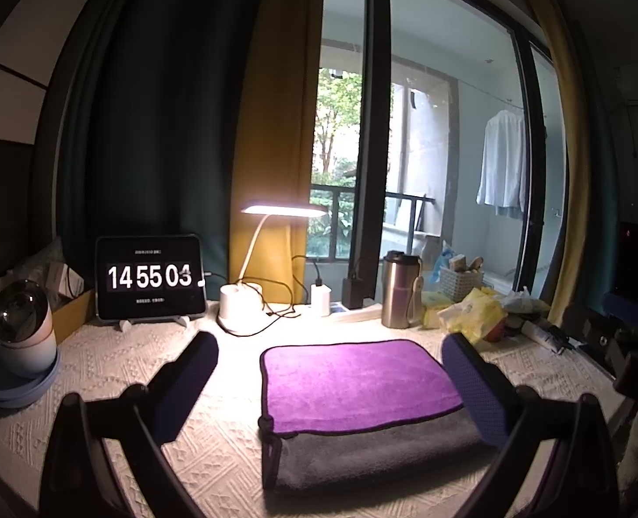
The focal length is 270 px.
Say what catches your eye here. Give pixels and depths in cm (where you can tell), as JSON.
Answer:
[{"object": "folded towel", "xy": [360, 407], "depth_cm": 31.4}, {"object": "round white gadget", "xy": [21, 326]}, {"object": "cream cloth", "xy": [111, 369], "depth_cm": 29.6}, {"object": "blue dish", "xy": [19, 389]}]

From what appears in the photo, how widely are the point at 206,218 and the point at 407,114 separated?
2343 mm

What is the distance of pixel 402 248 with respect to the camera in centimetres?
250.0

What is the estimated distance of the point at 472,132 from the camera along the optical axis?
2026 millimetres

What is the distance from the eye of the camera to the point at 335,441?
0.247m

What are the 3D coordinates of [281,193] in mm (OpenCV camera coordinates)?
(-77, -137, 546)

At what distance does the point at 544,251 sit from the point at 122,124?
74.91 inches

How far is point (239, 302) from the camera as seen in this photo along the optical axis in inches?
20.64

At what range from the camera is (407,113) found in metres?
2.186

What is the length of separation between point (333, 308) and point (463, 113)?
2.437 metres

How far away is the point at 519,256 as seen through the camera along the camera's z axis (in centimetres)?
99.6

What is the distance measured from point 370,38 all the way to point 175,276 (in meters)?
0.870

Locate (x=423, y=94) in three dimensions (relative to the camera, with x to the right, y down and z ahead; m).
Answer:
(0.997, -1.587, 2.097)

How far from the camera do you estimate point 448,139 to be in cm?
208.8

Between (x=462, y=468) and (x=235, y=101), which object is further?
(x=235, y=101)

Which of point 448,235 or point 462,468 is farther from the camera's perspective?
point 448,235

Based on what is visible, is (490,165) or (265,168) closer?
(265,168)

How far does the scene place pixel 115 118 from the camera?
1.353 ft
